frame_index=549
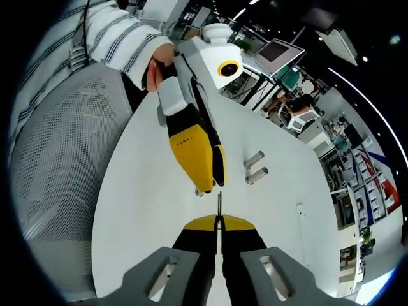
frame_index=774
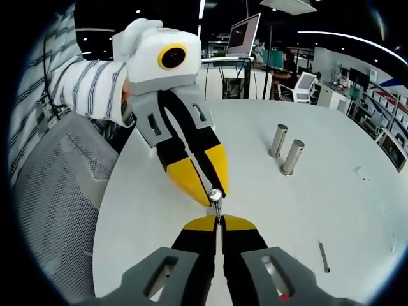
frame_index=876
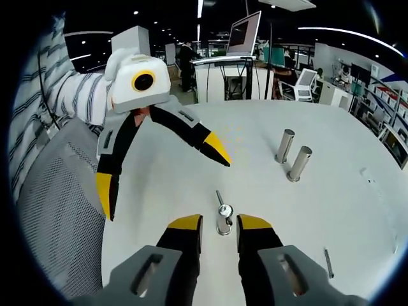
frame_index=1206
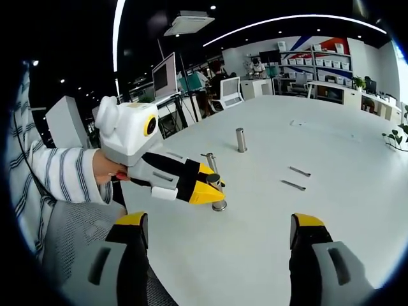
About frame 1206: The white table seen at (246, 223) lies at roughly 187 mm from the camera.
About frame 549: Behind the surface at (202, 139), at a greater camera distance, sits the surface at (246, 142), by 331 mm.
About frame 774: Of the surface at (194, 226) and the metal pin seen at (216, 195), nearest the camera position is the surface at (194, 226).
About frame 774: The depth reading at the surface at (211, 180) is 129 mm.
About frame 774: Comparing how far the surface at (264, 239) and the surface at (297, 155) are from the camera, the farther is the surface at (297, 155).
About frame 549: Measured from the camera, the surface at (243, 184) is 334 mm away.
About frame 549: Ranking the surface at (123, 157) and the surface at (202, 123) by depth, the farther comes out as the surface at (123, 157).
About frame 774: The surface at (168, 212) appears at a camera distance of 166 mm.
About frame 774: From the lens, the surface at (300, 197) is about 173 mm away.
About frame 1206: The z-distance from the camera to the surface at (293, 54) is 3132 mm.
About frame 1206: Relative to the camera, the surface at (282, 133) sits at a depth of 393 mm.
